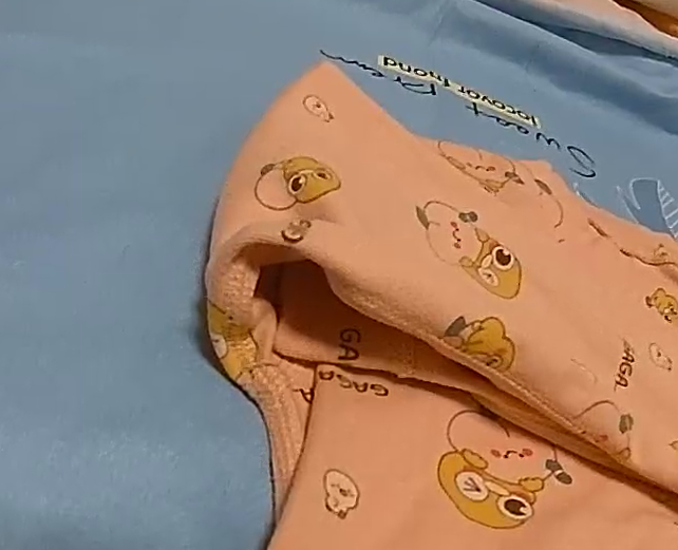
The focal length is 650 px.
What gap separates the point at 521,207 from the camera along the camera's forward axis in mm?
290

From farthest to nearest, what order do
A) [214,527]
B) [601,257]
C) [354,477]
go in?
[601,257]
[354,477]
[214,527]

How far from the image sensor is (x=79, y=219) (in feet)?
0.635

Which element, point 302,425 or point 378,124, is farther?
point 378,124

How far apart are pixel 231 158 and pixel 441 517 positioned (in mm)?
153

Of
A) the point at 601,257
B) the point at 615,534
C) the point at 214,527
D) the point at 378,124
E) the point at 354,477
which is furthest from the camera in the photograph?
the point at 601,257

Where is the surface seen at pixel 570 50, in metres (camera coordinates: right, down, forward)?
(0.166, -0.174, 0.440)

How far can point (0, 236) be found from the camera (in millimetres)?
177

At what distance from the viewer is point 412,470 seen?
168mm

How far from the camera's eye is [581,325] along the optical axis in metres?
0.209

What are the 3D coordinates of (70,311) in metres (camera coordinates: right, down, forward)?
(-0.073, 0.007, 0.166)

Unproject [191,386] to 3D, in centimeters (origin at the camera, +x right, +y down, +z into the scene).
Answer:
(-3.8, 2.8, 16.3)

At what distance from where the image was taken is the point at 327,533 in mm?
143

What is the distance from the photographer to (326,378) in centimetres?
17.8

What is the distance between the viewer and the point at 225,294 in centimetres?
16.8

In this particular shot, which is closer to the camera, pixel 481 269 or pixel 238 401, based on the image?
pixel 238 401

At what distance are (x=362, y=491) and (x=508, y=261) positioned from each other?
9.3 centimetres

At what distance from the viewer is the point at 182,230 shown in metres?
0.206

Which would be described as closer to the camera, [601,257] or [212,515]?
[212,515]

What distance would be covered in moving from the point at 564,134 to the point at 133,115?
273 mm

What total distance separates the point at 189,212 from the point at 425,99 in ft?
0.608

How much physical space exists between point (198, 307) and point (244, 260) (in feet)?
0.085

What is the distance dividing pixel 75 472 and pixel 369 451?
76 millimetres
